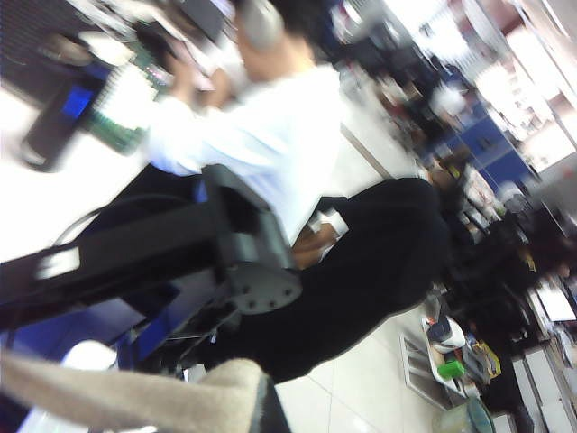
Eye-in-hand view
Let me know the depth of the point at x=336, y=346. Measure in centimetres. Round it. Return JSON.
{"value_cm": 102}

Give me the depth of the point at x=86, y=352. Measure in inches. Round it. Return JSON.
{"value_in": 24}

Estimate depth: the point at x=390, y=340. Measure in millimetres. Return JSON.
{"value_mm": 2933}

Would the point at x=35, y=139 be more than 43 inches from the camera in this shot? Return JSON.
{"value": false}

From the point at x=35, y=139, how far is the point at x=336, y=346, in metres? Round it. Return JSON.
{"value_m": 0.78}

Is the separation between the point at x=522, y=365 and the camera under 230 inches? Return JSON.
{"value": true}

